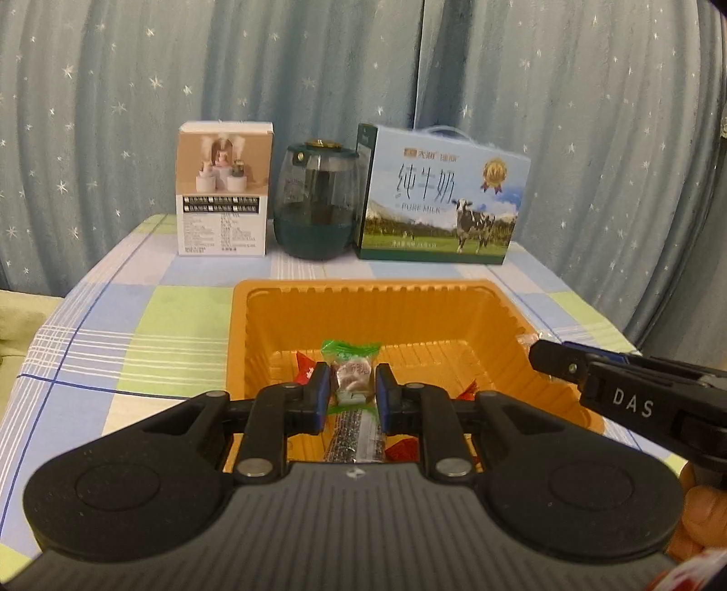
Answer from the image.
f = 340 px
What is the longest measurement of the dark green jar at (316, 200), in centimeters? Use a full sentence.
The estimate for the length of the dark green jar at (316, 200) is 17.2 centimeters.
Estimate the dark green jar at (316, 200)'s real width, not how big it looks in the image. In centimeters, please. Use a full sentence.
The breadth of the dark green jar at (316, 200) is about 11.6 centimeters.
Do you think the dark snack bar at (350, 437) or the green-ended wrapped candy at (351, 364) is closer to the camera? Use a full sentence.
Weighing the dark snack bar at (350, 437) against the green-ended wrapped candy at (351, 364) for camera distance, the nearer is the green-ended wrapped candy.
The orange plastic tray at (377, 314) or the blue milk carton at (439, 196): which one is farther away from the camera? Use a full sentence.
Of the orange plastic tray at (377, 314) and the blue milk carton at (439, 196), the one with the larger depth is the blue milk carton.
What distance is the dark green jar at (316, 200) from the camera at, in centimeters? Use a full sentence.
From the viewpoint of this photo, the dark green jar at (316, 200) is 45.7 centimeters away.
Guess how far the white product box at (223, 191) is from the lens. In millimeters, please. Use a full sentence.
The camera is separated from the white product box at (223, 191) by 430 millimeters.
